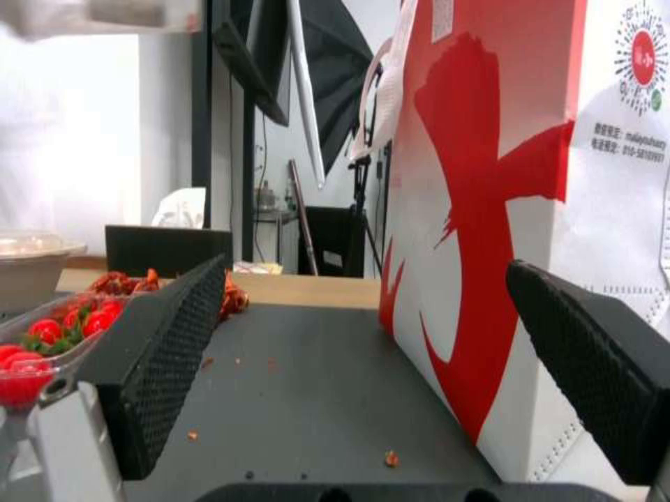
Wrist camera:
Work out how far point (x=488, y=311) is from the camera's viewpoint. 21.3 cm
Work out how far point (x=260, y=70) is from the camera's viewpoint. 103.4 cm
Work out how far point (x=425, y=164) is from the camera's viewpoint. 29.1 cm
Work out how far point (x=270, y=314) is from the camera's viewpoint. 50.1 cm
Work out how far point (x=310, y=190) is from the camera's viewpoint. 281.2 cm
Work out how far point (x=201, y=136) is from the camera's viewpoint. 89.6 cm
